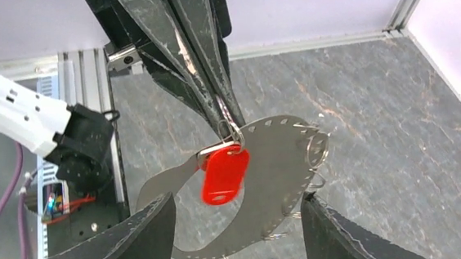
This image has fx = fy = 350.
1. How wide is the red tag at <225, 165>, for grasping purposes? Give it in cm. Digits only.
2.1
